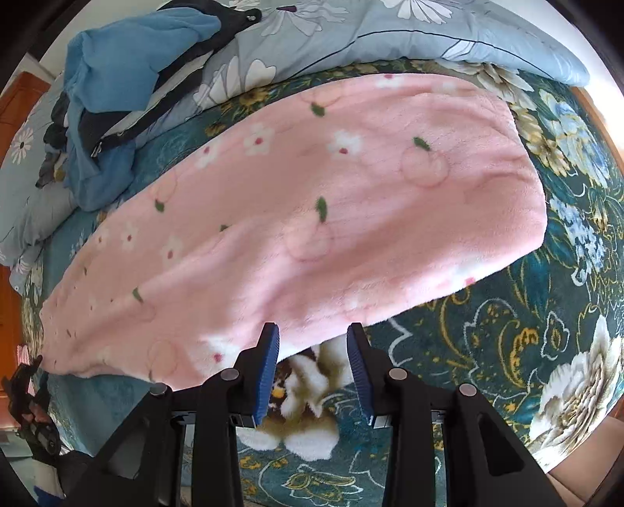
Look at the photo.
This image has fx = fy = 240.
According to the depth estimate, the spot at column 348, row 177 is 7.3 inches from the camera.
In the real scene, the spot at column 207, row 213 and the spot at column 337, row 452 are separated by 10.5 inches, point to point.
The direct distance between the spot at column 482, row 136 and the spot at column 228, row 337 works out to 11.5 inches.
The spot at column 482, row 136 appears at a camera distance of 6.2 inches.
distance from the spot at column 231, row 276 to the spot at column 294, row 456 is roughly 7.3 inches
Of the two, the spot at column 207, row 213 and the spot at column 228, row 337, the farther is the spot at column 207, row 213.
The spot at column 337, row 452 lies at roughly 6.9 inches from the camera.
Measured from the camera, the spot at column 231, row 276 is 7.7 inches away.
